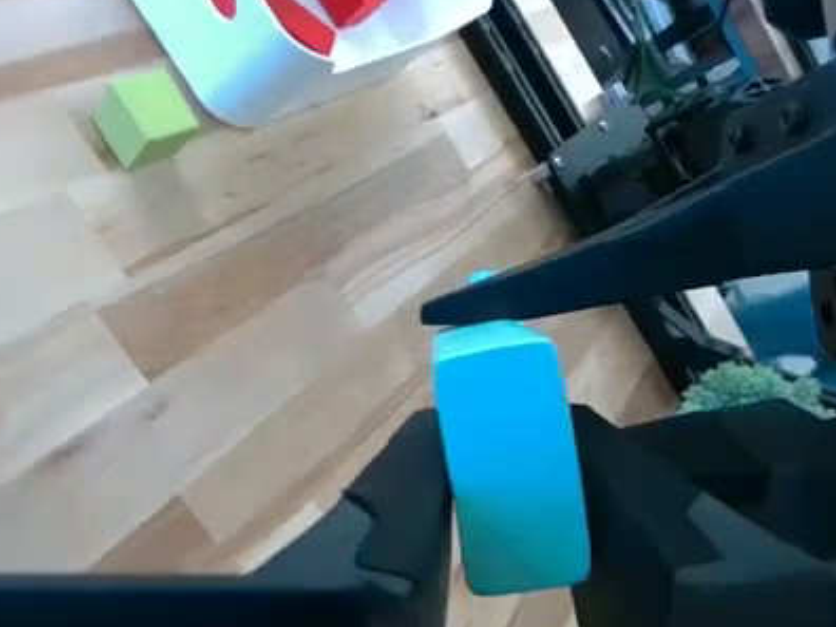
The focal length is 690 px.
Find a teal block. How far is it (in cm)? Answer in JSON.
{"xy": [503, 404], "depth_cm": 8.1}
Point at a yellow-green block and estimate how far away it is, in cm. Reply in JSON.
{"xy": [146, 119], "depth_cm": 30.3}
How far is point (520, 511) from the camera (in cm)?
8.1
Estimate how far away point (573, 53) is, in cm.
68.1
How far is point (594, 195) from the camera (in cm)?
56.4
